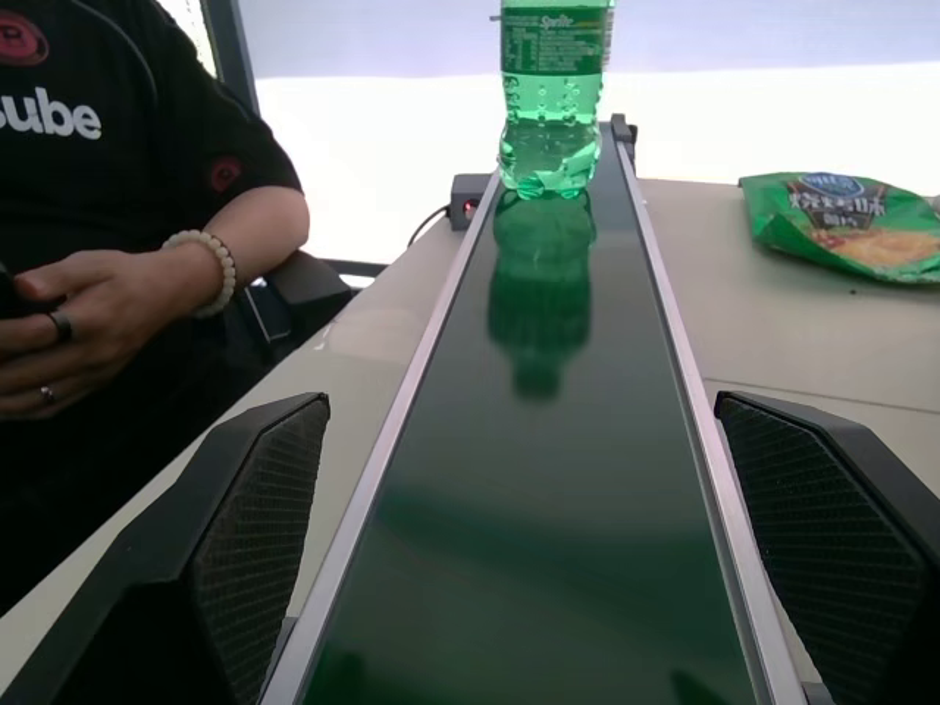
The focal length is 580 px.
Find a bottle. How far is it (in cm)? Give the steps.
Position in the image: (555, 40)
Opposite edges: (506, 99), (599, 100)
Size in pixels = √((599 − 506)² + (100 − 99)²) = 93 px
True size ≈ 5.4 cm
Depth = focal length × true size ÷ size in pixels = 580 × 5.4 ÷ 93 = 33.7 cm
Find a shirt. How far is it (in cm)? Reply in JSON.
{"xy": [125, 146], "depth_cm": 57.4}
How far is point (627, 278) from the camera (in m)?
0.254
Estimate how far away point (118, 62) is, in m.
0.568
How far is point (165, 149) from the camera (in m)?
0.622
